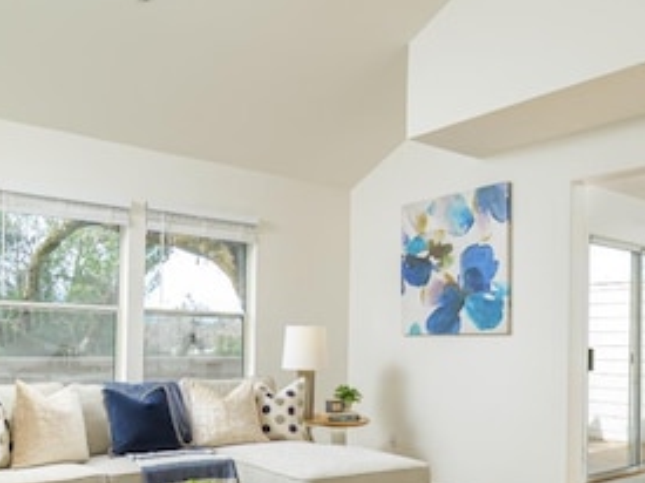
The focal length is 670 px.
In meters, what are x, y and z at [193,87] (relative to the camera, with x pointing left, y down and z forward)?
(0.80, -0.92, 4.39)

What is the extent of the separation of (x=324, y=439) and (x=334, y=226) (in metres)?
1.80

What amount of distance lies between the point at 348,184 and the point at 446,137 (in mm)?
1721

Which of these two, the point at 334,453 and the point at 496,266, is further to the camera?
the point at 496,266

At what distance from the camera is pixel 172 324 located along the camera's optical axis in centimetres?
486

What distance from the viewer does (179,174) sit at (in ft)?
16.3

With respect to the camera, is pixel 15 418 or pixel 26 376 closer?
pixel 15 418

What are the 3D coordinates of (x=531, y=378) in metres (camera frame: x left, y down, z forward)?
(-1.36, 0.90, 4.22)

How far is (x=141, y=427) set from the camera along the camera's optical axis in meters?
3.74

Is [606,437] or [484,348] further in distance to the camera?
[606,437]

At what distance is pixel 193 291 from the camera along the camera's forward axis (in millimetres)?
4994

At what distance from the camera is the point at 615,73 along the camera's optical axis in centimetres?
318

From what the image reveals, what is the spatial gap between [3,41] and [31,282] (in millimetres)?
1423

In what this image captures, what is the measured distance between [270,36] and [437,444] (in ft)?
9.84

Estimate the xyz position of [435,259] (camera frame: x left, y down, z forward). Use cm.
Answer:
(-85, 15, 502)

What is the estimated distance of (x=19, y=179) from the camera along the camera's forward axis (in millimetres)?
4271

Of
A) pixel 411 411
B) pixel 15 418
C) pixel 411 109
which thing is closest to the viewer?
pixel 15 418

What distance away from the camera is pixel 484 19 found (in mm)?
3835

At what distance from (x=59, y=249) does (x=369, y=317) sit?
8.06ft

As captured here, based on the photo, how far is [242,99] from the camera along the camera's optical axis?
458cm

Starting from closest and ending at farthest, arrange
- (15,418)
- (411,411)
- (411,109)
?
(15,418) → (411,109) → (411,411)

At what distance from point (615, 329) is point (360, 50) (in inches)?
136

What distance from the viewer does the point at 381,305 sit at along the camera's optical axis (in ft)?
17.9
